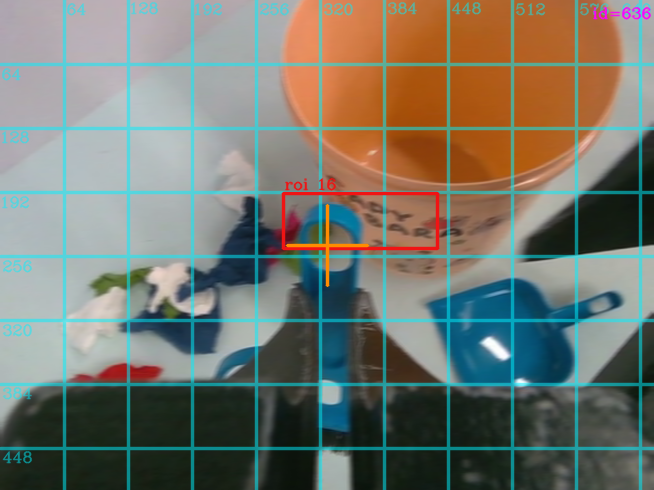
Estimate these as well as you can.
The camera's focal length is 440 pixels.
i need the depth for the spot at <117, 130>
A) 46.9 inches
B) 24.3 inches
B
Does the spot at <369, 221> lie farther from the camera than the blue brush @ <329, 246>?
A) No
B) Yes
A
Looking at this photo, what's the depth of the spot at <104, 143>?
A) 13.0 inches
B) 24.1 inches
B
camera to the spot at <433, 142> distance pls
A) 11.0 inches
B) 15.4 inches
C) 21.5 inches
C
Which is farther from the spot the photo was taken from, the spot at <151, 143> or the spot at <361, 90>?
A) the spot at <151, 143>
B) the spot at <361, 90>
A
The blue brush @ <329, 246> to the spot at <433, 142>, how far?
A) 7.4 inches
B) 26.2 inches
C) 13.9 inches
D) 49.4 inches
A
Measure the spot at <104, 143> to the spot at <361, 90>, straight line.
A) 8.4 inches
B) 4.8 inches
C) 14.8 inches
C
